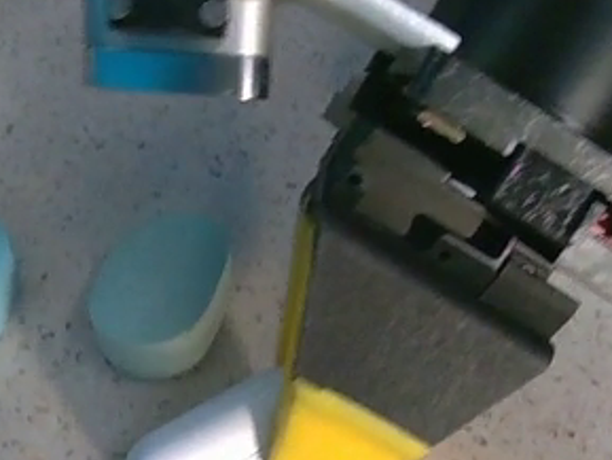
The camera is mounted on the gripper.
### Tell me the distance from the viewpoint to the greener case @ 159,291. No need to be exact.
26 cm

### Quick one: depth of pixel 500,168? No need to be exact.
15 cm

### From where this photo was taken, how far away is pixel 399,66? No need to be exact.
17 cm

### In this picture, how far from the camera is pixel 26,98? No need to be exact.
37 cm

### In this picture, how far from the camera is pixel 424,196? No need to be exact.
17 cm

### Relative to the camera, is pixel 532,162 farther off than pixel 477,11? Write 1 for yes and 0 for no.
0

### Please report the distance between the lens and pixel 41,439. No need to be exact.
25 cm

